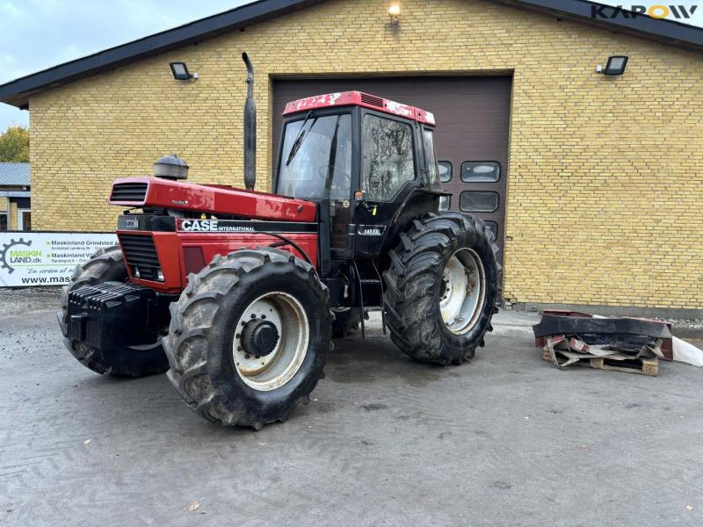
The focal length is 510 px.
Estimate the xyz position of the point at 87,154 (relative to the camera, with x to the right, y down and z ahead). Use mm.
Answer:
(-5487, -2273, 10688)

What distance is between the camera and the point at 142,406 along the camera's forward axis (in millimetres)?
4148

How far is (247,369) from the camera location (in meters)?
3.77

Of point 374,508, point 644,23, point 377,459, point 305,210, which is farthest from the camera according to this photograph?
point 644,23

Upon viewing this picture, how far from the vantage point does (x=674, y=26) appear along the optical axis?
8.70 metres

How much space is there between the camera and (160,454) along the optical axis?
130 inches

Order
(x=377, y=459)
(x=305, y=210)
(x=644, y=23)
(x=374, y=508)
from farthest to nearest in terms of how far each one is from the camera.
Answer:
(x=644, y=23) → (x=305, y=210) → (x=377, y=459) → (x=374, y=508)

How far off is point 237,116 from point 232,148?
2.19ft

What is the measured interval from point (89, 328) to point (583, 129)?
8746 mm

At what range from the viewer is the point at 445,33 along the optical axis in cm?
969

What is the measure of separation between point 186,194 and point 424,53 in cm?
726

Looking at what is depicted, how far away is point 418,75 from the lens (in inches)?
392

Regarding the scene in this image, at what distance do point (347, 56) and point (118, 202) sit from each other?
279 inches

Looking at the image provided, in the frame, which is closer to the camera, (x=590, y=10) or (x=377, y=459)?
(x=377, y=459)

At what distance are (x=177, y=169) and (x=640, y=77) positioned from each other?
866cm

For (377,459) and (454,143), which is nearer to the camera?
(377,459)

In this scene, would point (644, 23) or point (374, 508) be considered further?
point (644, 23)

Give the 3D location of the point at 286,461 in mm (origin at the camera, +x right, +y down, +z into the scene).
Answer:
(-406, 1246, 3234)

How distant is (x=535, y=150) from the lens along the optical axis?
9.52 m

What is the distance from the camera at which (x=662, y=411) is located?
4332mm

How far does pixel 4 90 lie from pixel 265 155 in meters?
5.50

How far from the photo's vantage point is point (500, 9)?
9555 millimetres

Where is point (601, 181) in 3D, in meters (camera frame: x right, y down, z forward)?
(4.53, -1.49, 9.31)
